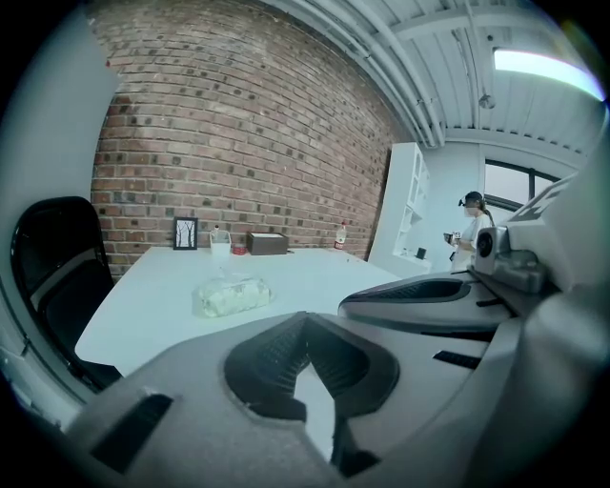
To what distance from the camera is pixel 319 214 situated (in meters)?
1.010

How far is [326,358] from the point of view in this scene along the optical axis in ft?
0.251

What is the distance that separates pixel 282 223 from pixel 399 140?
1874 mm

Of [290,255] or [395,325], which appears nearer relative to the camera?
[395,325]

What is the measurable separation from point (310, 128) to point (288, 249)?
0.787 metres

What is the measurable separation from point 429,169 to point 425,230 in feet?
3.304

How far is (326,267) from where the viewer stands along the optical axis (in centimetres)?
72.1

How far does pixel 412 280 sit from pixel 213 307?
347 millimetres

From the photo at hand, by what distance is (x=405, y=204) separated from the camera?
3.854 ft

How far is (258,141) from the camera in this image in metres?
0.639

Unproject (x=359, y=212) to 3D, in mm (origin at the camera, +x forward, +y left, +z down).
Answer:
(1265, -505, -276)

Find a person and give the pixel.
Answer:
(469, 230)

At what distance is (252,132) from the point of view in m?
0.605

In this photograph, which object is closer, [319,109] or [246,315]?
[246,315]

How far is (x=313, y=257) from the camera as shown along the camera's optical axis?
824mm

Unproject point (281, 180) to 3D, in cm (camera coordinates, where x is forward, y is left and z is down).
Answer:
(77.9, 13.3, -35.1)

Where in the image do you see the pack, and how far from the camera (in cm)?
(231, 296), 29.1 cm

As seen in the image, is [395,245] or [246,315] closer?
[246,315]

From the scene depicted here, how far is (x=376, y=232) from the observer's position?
1546 millimetres
